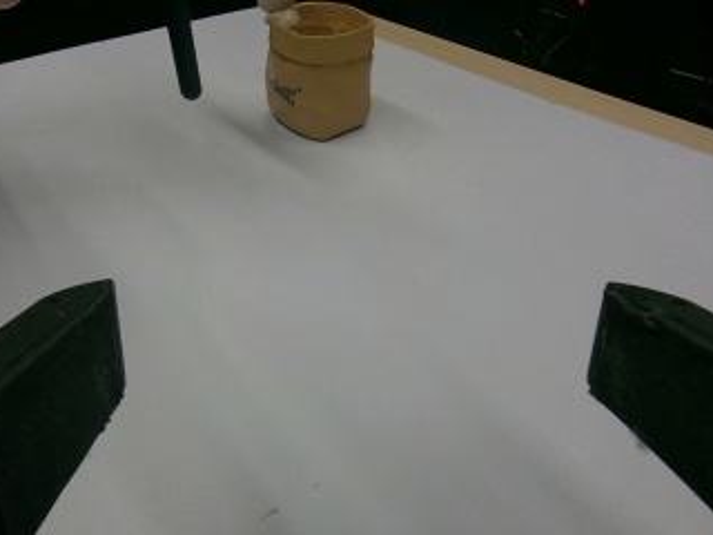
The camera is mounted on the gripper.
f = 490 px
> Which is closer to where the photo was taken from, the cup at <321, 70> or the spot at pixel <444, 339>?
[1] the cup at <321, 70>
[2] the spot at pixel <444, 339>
2
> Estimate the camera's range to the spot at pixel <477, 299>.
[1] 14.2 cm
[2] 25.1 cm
2
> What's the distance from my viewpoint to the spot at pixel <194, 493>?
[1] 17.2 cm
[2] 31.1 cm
1
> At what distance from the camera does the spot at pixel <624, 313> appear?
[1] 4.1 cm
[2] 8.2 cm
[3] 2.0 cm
2
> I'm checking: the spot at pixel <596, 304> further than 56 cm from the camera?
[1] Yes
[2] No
2
